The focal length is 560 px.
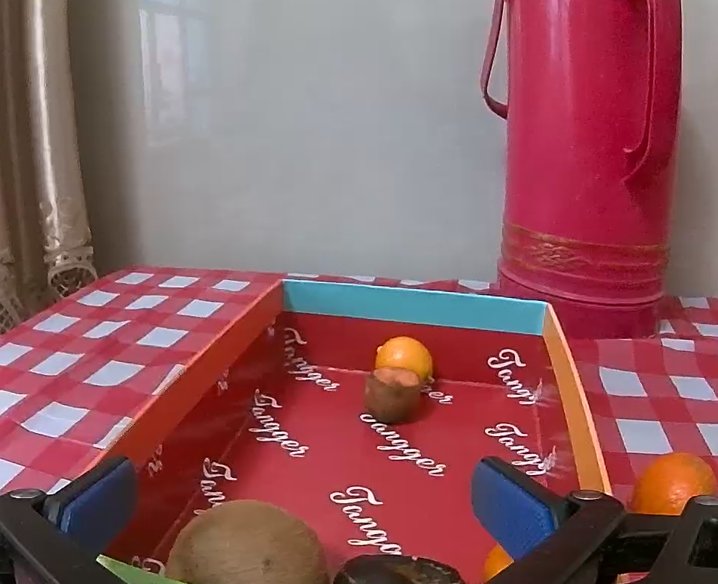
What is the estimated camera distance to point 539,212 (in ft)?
1.318

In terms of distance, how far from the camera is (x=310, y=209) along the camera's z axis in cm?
58.0

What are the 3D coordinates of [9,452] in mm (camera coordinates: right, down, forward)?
(-189, 86, 251)

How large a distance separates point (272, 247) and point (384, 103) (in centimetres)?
19.6

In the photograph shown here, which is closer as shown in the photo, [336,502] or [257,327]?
[336,502]

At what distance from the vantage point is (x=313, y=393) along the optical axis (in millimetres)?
325

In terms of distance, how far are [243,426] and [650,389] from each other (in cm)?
26.3

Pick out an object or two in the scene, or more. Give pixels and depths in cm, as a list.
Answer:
- glossy grey wall [344, 75]: 53.1 cm

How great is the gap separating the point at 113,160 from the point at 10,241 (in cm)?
15.7

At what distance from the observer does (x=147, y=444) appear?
19.6 centimetres

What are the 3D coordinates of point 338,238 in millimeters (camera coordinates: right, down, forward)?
(-21, -56, 583)

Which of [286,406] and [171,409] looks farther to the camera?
[286,406]

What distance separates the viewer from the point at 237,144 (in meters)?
0.574

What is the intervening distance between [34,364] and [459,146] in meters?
0.424

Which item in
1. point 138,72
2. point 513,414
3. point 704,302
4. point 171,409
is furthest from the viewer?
point 138,72

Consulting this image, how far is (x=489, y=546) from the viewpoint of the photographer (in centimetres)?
20.9

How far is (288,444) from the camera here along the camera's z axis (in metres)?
0.275

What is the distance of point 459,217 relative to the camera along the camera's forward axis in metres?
0.551
